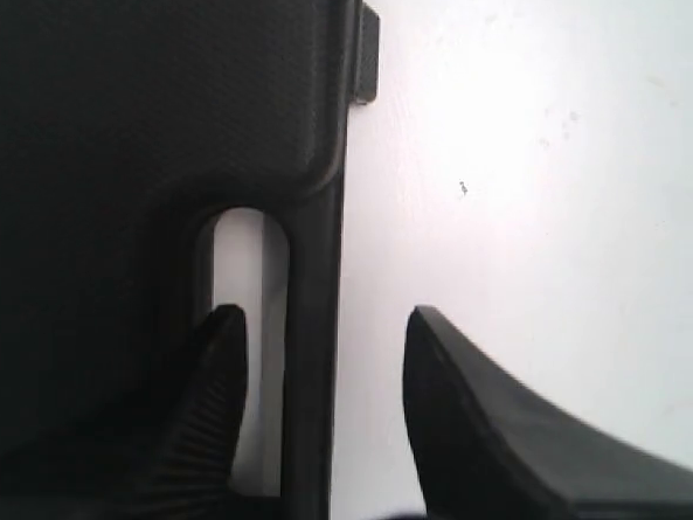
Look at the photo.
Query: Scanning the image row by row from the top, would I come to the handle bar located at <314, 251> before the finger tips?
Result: yes
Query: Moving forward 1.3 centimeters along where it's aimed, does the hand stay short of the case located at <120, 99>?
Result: yes
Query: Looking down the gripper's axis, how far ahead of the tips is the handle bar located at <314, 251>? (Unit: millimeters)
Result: 38 millimeters
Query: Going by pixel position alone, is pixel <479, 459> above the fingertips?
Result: no
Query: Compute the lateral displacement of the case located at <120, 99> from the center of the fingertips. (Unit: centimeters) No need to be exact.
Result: 5 centimeters left
